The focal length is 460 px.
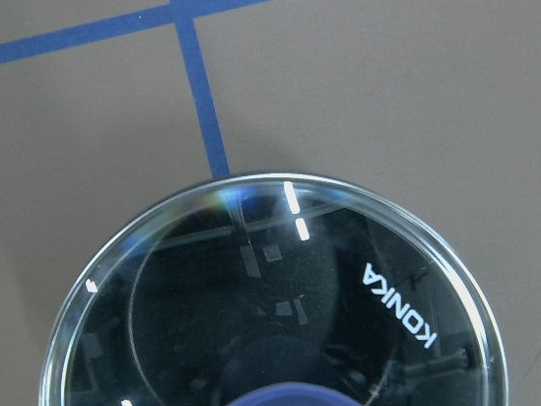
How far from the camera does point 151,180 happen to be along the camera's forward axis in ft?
0.819

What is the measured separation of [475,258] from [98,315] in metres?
0.207

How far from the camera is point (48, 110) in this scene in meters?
0.243

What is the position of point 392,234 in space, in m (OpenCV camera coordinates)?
(0.057, 0.015, 0.217)

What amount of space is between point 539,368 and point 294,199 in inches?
7.41

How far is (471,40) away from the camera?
256 mm

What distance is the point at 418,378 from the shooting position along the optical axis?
219 millimetres

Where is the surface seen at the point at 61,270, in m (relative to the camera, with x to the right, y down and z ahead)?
(-0.116, 0.038, 0.251)

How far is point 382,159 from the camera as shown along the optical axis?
0.258m

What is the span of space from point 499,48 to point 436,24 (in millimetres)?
38

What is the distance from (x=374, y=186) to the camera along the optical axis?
25.9 centimetres

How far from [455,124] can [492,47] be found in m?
0.046

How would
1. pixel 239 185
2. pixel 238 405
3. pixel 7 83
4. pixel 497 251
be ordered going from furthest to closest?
pixel 497 251, pixel 7 83, pixel 239 185, pixel 238 405

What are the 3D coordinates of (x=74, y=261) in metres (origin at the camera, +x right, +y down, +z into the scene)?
(-0.109, 0.033, 0.251)

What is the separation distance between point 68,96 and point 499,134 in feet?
0.782

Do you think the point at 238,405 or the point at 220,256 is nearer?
the point at 238,405

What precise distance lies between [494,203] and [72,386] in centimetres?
24.1

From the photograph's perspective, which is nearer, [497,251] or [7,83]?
[7,83]

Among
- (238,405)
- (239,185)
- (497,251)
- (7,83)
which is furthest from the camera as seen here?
(497,251)

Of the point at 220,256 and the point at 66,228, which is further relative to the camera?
the point at 66,228

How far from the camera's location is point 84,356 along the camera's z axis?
21.1cm

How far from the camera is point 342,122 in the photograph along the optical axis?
25.5 centimetres

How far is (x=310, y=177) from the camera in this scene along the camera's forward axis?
0.207 m
